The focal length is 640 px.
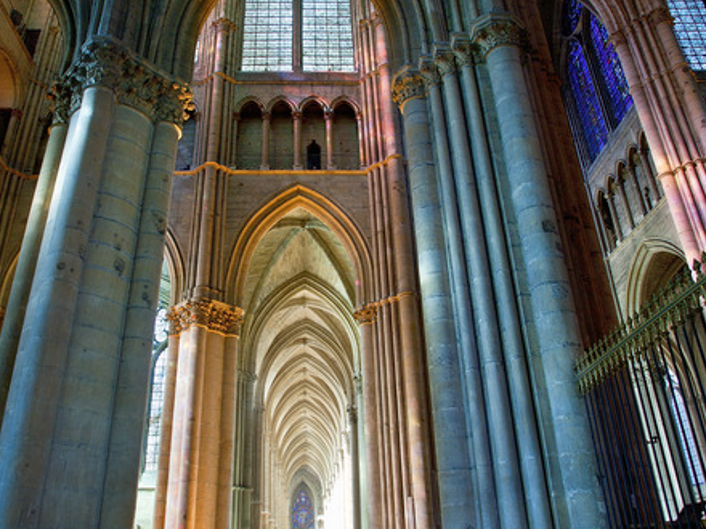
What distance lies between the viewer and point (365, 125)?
61.7 ft

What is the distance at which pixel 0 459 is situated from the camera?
18.7 ft

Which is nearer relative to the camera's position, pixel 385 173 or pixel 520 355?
pixel 520 355

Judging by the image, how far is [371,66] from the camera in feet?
63.4

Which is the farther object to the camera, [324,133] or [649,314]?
[324,133]

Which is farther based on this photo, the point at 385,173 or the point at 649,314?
the point at 385,173

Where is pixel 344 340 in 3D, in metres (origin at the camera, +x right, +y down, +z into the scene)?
(-0.42, 3.21, 26.81)

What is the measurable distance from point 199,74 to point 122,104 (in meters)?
12.7

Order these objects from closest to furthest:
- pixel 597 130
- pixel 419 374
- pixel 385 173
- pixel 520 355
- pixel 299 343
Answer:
1. pixel 520 355
2. pixel 419 374
3. pixel 385 173
4. pixel 597 130
5. pixel 299 343

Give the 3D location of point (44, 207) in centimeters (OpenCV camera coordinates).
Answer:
(-396, -73, 792)

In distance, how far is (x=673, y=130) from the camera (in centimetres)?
1515

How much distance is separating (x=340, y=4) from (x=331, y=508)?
3534 cm

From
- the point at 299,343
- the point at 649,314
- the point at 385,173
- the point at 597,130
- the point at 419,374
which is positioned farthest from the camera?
the point at 299,343

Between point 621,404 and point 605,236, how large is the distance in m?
17.8

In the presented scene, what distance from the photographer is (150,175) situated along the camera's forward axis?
7.98 metres

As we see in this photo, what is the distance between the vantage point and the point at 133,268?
736cm

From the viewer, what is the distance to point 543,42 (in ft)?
33.4

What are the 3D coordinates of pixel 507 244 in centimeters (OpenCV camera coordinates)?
(168, -22, 713)

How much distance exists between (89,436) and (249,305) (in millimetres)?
15666

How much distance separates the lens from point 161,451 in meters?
14.6

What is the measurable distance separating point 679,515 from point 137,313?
18.1 feet

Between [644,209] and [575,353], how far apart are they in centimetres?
1487

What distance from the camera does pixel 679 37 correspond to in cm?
2030
